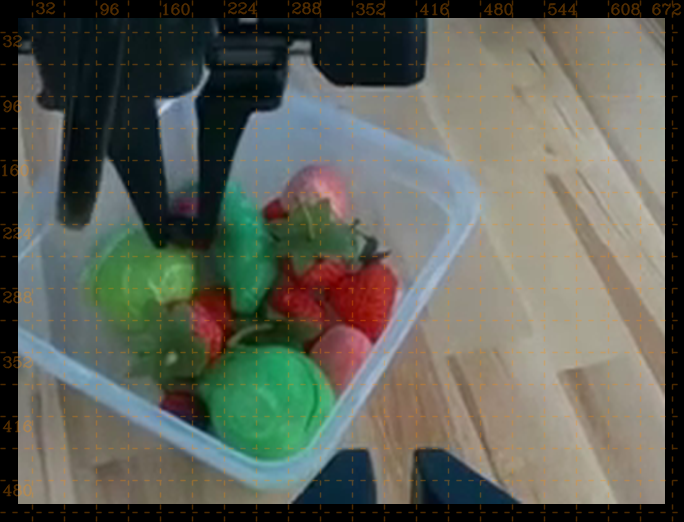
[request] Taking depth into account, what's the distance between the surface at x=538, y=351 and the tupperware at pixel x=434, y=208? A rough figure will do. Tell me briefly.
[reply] Straight line: 9 centimetres.
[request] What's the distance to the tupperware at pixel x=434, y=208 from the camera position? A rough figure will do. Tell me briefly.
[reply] Close to 40 centimetres.
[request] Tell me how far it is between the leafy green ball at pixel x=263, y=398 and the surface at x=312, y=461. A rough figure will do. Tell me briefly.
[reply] About 3 centimetres apart.
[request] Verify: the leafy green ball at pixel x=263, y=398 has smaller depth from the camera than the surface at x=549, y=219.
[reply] yes
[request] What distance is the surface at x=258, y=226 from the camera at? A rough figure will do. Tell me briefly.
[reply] Estimated at 39 centimetres.
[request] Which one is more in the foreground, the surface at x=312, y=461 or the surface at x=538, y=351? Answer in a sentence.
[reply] That's the surface at x=312, y=461.
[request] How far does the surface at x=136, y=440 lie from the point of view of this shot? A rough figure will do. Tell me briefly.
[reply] Depth: 37 centimetres.
